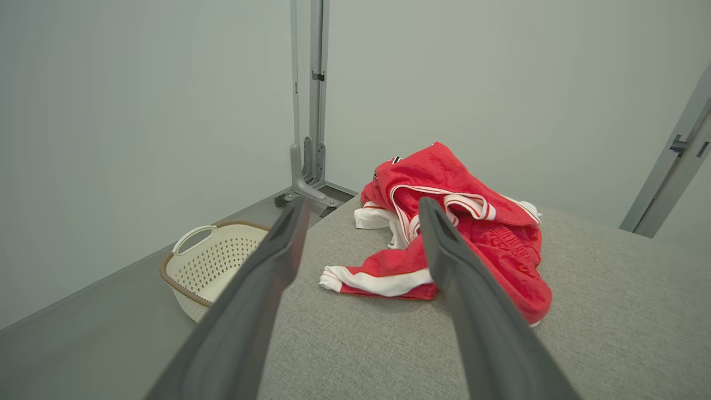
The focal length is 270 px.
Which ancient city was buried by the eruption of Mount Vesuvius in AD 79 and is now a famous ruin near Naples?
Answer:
Pompeii
Where along the depth axis is the garment at (472,234), counting from the camera?
Answer:
It's 304 mm away.
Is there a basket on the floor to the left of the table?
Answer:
Yes, there is
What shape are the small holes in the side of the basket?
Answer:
The holes are small and roundish.
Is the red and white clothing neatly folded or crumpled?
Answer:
Crumpled in a heap
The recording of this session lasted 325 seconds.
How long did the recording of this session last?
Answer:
The recording lasted 325 seconds.
